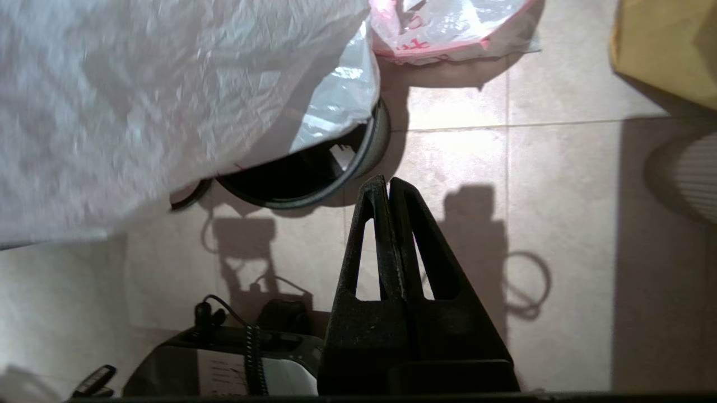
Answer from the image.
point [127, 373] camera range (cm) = 91.4
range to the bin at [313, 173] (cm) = 68.7
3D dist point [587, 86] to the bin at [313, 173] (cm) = 50.0
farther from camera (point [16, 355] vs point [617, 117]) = point [16, 355]
